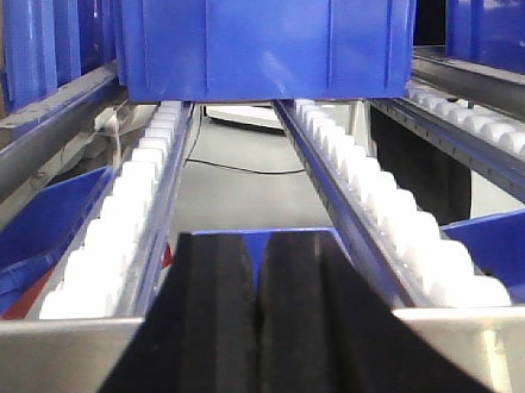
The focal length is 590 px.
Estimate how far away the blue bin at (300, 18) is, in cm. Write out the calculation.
Actual span ≈ 33.1 cm
Edges: (121, 20), (414, 18)
Apparent span = √((414 - 121)² + (20 - 18)²) = 293 px
Distance = focal length · actual span / apparent span = 590 · 33.1 / 293 = 66.7 cm
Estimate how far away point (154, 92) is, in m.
0.670
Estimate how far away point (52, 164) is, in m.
0.506
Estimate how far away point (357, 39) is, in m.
0.660
